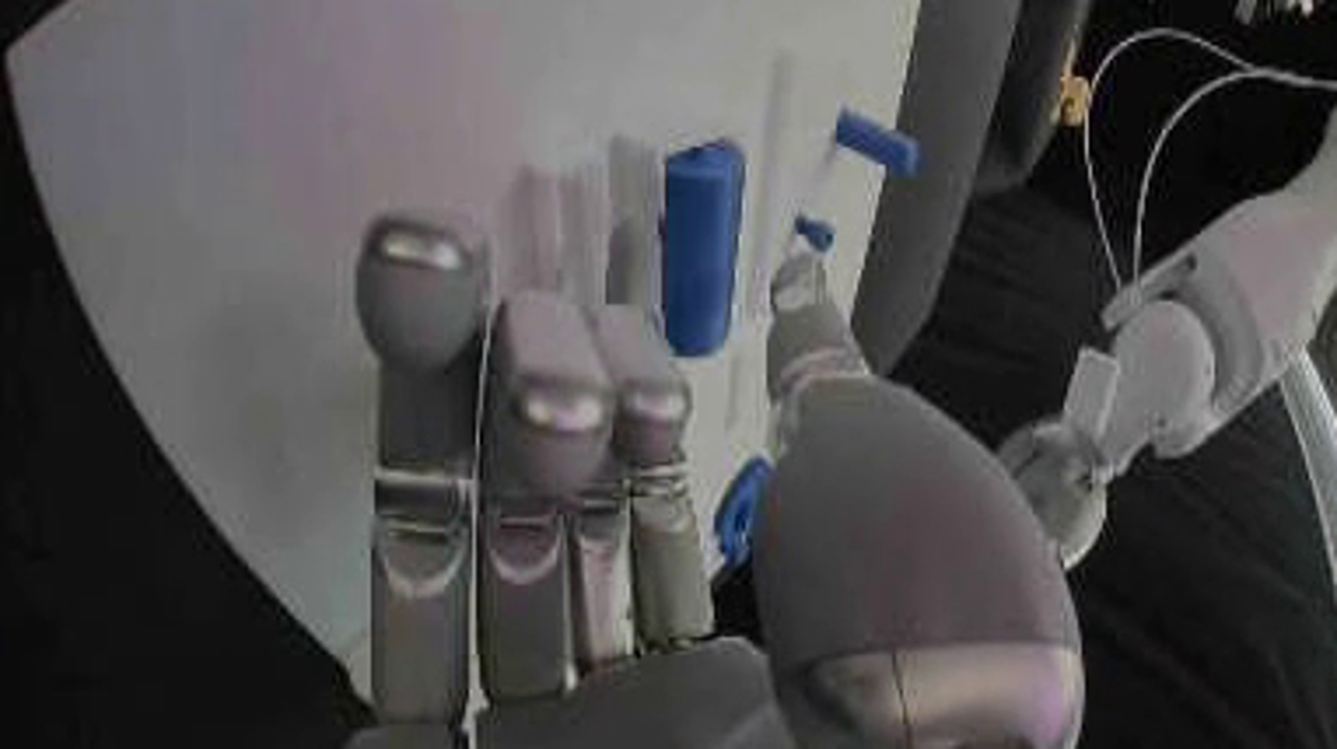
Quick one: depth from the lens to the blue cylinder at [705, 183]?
~13.3 cm

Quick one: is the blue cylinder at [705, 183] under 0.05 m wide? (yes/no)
Yes

